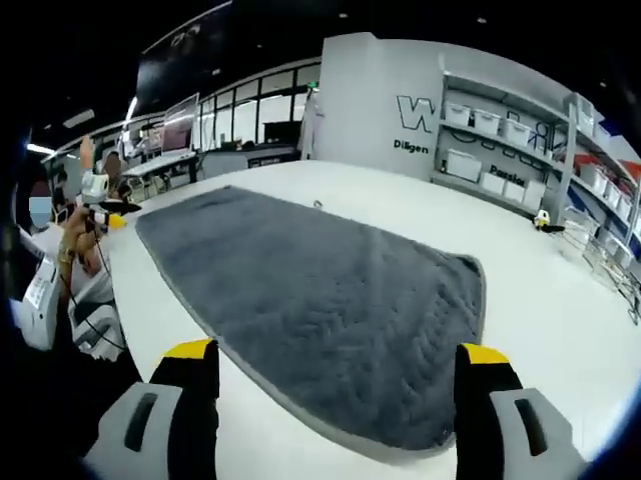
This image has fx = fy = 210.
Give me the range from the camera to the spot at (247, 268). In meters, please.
0.262
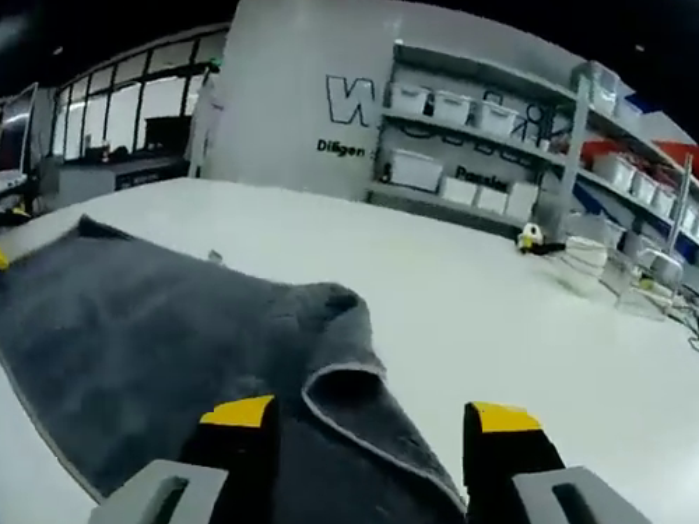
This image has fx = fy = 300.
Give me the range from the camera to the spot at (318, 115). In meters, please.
2.514
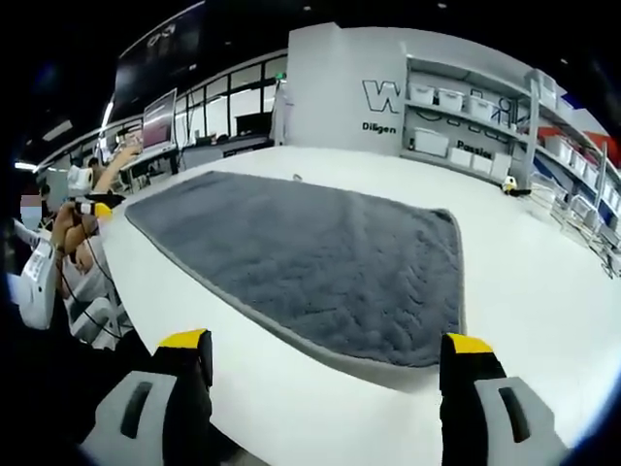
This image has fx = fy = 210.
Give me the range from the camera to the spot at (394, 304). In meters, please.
0.166
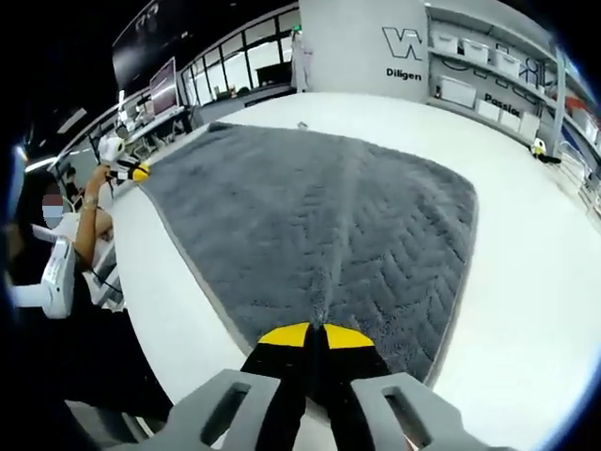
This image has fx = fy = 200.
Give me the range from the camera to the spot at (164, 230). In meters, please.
0.211
